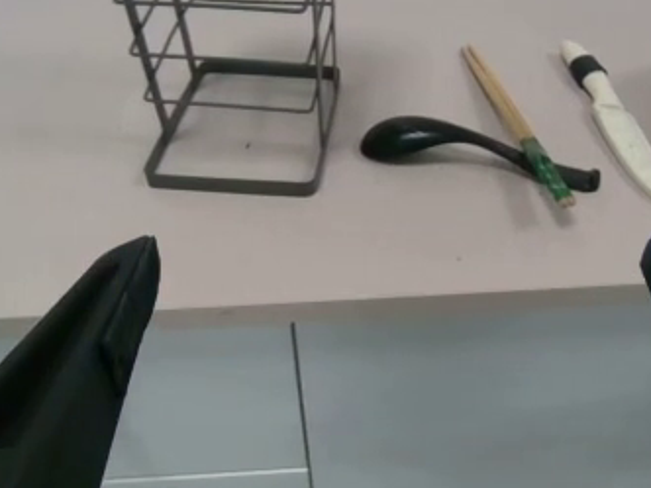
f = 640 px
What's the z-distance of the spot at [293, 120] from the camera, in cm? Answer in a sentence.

The spot at [293, 120] lies at roughly 48.7 centimeters from the camera.

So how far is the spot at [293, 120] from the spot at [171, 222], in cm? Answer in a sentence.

The Euclidean distance from the spot at [293, 120] to the spot at [171, 222] measures 13.2 centimeters.

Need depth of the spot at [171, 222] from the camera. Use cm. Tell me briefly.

The spot at [171, 222] sits 40.9 centimeters from the camera.

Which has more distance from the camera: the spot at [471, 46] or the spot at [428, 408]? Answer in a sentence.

Of the spot at [428, 408] and the spot at [471, 46], the one sitting further away is the spot at [471, 46].

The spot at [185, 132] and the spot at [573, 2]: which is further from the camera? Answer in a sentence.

Checking the spot at [185, 132] against the spot at [573, 2], the farther from the camera turns out to be the spot at [573, 2].

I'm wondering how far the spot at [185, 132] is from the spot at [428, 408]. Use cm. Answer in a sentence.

Between the spot at [428, 408] and the spot at [185, 132], the distance is 26.8 centimeters.

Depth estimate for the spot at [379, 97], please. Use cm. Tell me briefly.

The spot at [379, 97] is at a depth of 51.2 centimeters.

